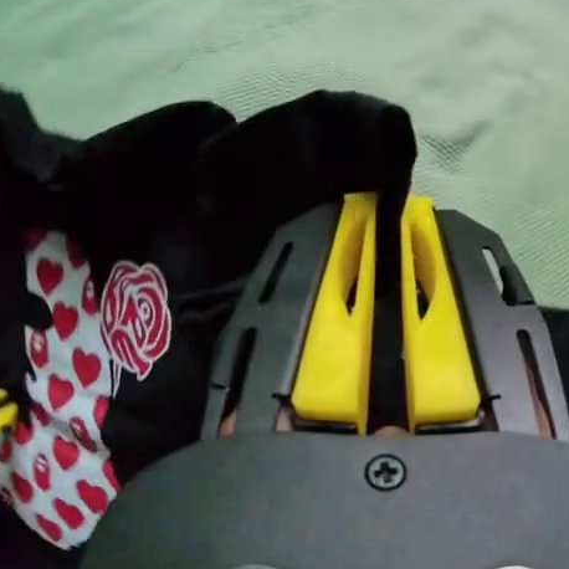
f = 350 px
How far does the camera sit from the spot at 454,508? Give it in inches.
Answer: The distance between the lens and the spot at 454,508 is 1.7 inches.
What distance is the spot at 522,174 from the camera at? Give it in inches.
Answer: In camera coordinates, the spot at 522,174 has a depth of 12.8 inches.
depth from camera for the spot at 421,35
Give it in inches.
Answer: The spot at 421,35 sits 14.6 inches from the camera.
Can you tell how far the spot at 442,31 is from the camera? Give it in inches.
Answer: In this image, the depth of the spot at 442,31 is roughly 14.6 inches.
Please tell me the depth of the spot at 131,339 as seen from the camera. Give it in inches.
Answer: The spot at 131,339 is at a depth of 12.6 inches.
